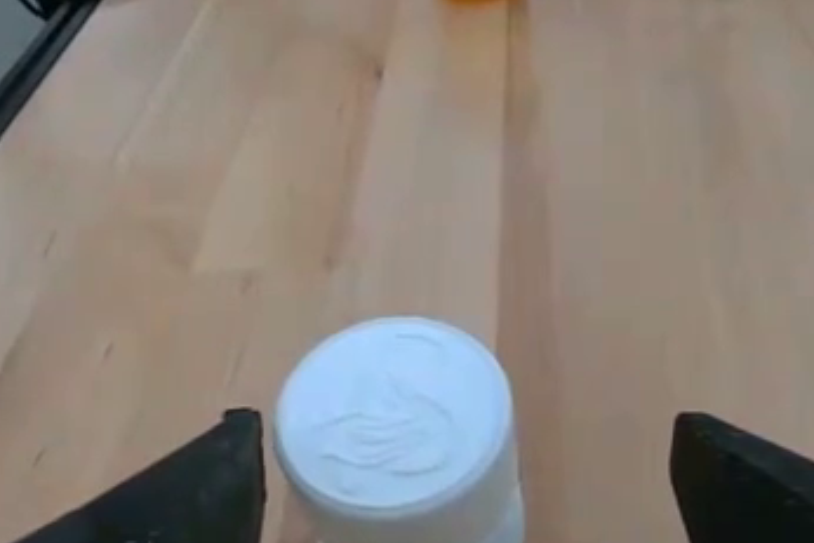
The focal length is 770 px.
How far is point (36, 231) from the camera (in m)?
0.253
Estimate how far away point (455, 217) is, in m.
0.229
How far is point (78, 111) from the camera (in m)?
0.300
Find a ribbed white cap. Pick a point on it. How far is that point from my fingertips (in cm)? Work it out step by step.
Where the fingertips would meet: pixel (483, 438), depth ≈ 10.9 cm
Ribbed white cap: pixel (396, 400), depth ≈ 10.3 cm
Ahead = object depth − fingertip depth = 10.3 − 10.9 = -0.6 cm
Right of the fingertips ≈ -1.2 cm
Down from the fingertips ≈ -0.6 cm
Straight-line distance = √(ahead² + right² + down²) = √((-0.6)² + (-1.2)² + (-0.6)²) = 1.5 cm
